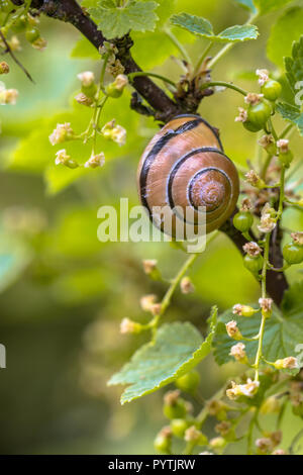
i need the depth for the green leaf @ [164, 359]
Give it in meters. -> ~0.193 m
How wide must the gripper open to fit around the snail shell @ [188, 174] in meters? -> ~0.021 m
